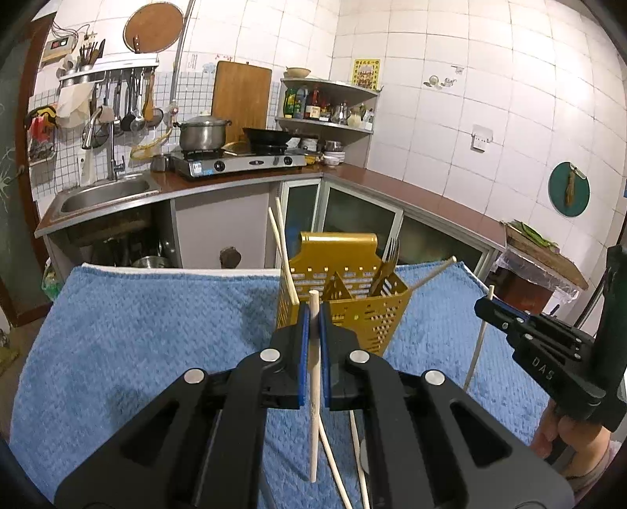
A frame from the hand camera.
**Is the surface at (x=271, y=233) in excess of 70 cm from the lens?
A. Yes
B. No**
A

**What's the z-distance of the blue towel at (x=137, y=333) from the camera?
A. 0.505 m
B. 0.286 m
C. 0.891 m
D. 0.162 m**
B

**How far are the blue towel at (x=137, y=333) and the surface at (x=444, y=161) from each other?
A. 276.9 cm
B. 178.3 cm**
B

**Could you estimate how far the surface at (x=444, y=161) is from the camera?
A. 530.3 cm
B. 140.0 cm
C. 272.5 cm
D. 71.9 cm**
B

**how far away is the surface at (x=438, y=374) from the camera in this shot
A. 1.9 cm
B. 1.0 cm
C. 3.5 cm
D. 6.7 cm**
D

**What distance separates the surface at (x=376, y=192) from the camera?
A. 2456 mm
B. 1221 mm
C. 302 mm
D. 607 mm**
B

